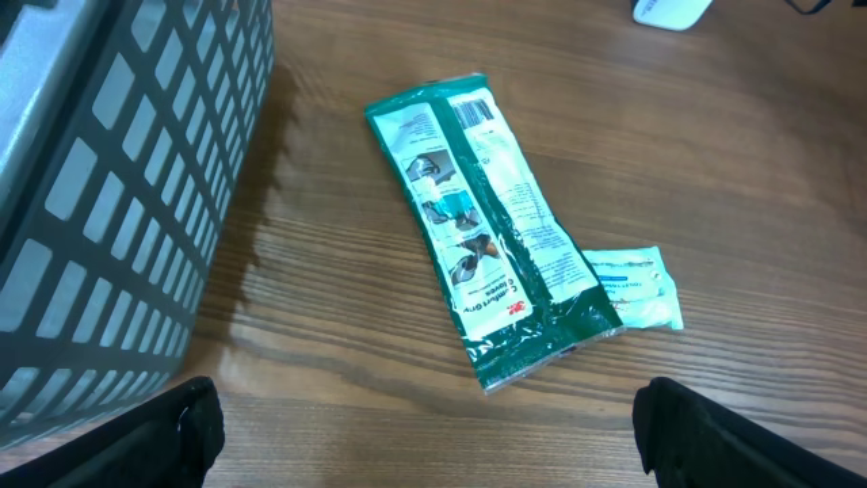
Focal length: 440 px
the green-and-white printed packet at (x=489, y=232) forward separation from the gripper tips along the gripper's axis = 29.3 centimeters
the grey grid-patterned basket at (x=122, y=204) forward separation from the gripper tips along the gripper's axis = 11.2 centimeters
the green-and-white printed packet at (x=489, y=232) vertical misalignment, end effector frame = Down: 9.3 centimeters
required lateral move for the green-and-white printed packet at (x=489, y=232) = Right
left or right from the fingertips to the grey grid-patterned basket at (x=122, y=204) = Left
